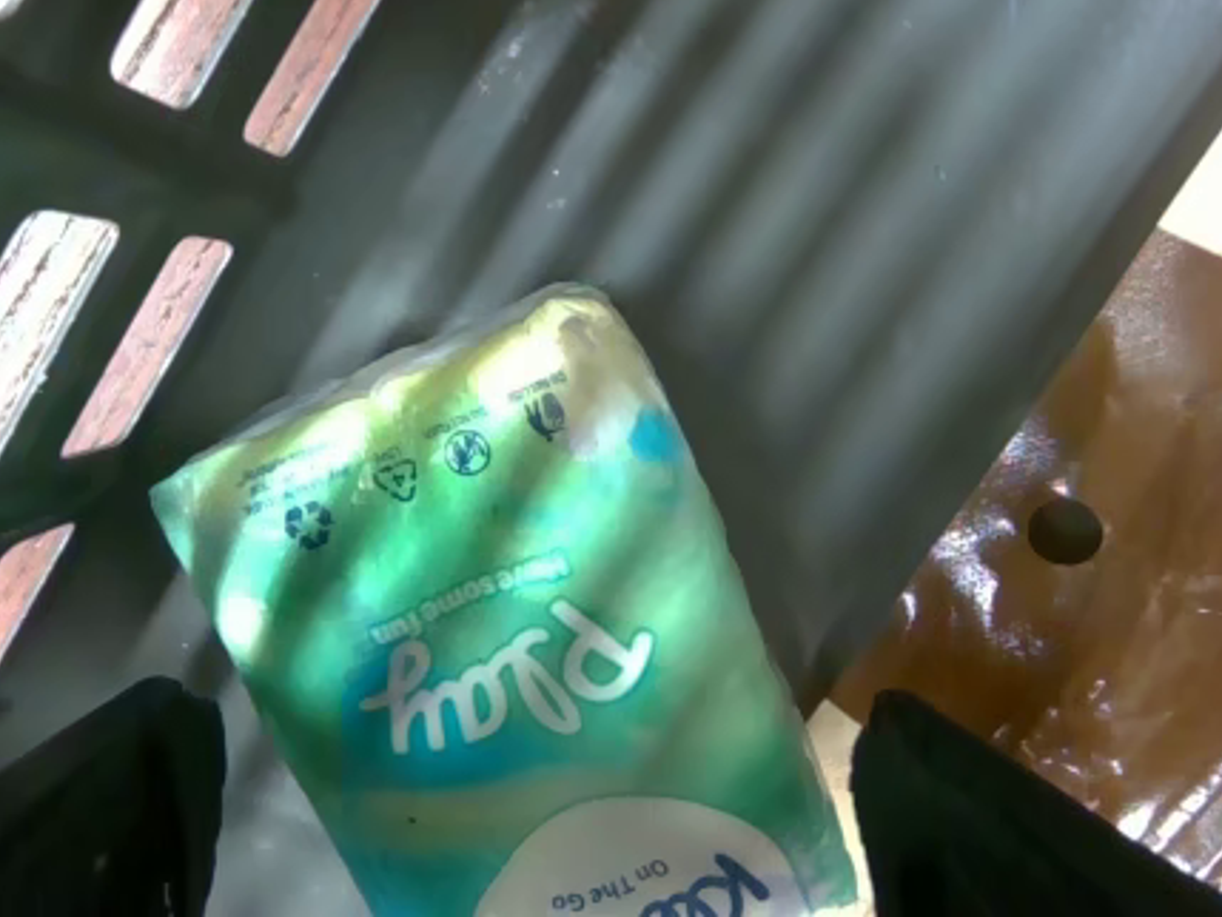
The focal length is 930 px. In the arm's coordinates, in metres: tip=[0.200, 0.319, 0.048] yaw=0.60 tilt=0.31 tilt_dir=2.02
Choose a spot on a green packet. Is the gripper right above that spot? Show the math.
Green packet: pixel (451, 545)
Going straight down, the gripper lands at: (519, 734)
Gap right in the image ≈ -0.008 m
Gap up in the image ≈ 0.021 m
Image right, in the arm's axes = (cos(yaw), sin(yaw)) = (cos(0.60), sin(0.60)) = (0.825, 0.565)
Image up, in the arm's axes = (-sin(yaw), cos(yaw)) = (-0.565, 0.825)
Move = gap right × image right + gap up × image up = -0.008 × (0.825, 0.565) + 0.021 × (-0.565, 0.825) = (-0.018, 0.013) m
Goal = tip + move = (0.200, 0.319) + (-0.018, 0.013) = (0.182, 0.332) m
Length of the move = √((-0.018)² + 0.013²) = 0.022 m
Lined up (within 0.02 m)? 0.022 ≥ 0.02, so no
